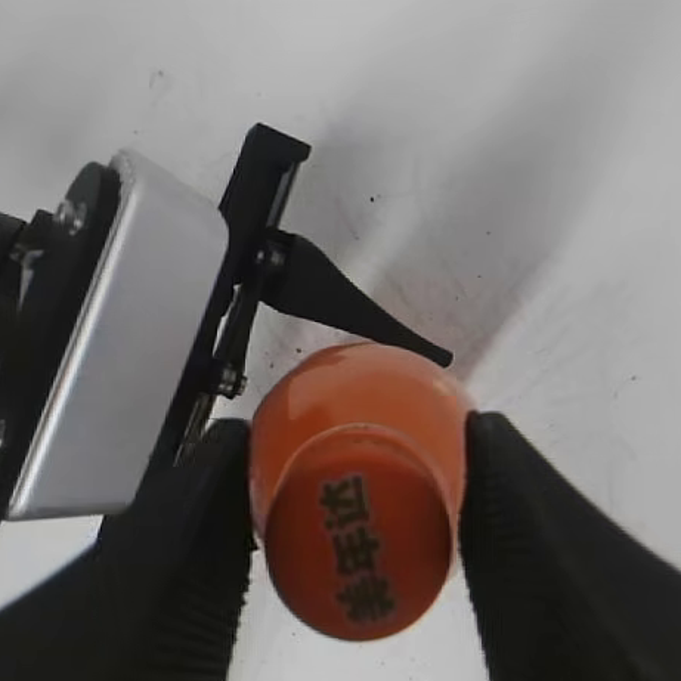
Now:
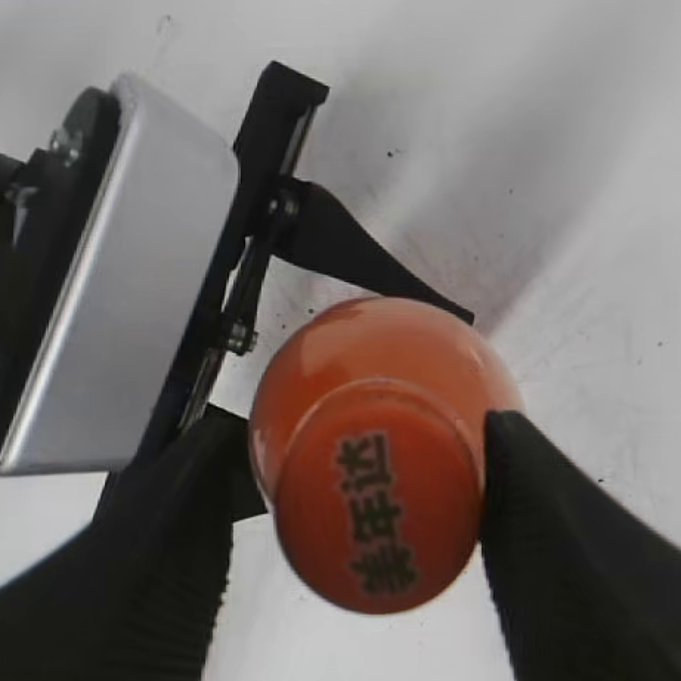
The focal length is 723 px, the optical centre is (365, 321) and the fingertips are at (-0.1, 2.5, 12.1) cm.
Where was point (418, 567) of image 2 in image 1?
[396, 597]
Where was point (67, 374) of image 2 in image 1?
[72, 424]
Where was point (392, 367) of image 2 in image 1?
[370, 412]
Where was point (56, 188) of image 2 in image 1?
[62, 255]
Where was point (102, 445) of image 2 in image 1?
[104, 489]
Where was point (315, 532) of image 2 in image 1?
[300, 564]
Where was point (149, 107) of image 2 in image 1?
[147, 180]
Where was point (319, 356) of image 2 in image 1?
[305, 401]
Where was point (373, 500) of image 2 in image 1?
[354, 536]
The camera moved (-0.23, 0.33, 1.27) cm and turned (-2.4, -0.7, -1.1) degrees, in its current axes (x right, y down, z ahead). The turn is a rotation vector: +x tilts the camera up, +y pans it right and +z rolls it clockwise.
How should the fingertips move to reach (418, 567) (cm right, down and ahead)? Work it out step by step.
In image 1: (396, 597)
Lens distortion: small
Without the rotation = (396, 597) rotated by (2.4, 0.7, 1.1) degrees = (399, 564)
Parallax in x = 399 - 418 = -19 px
Pixels from centre = 399 - 365 = 34 px
Depth = (focal length * move right - pixels from centre * move ahead) / parallax = (723 * (-0.23) - 34 * 1.27) / (-19) = (-166.29 - 43.18) / (-19) = -209.47 / (-19) = 11.0 cm
Right of the camera = (x - centre x) * depth / focal length = (418 - 365) * 11.0 / 723 = 0.8 cm
Down from the camera = (y - centre y) * depth / focal length = (567 - 321) * 11.0 / 723 = 3.7 cm
From the fingertips = (right, down, depth) - fingertips = (0.8, 3.7, 11.0) - (-0.1, 2.5, 12.1) = (0.9, 1.2, -1.1) cm
Between the fingers? yes
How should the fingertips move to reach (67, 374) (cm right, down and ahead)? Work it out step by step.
In image 1: (72, 424)
Lens distortion: small
Without the rotation = (72, 424) rotated by (2.4, 0.7, 1.1) degrees = (82, 387)
Parallax in x = 82 - 67 = 15 px
Pixels from centre = 82 - 365 = -283 px
Depth = (focal length * move right - pixels from centre * move ahead) / parallax = (723 * (-0.23) - (-283) * 1.27) / 15 = (-166.29 - (-359.41)) / 15 = 193.12 / 15 = 12.9 cm
Right of the camera = (x - centre x) * depth / focal length = (67 - 365) * 12.9 / 723 = -5.3 cm
Down from the camera = (y - centre y) * depth / focal length = (374 - 321) * 12.9 / 723 = 0.9 cm
From the fingertips = (right, down, depth) - fingertips = (-5.3, 0.9, 12.9) - (-0.1, 2.5, 12.1) = (-5.2, -1.6, 0.8) cm
Between the fingers? no
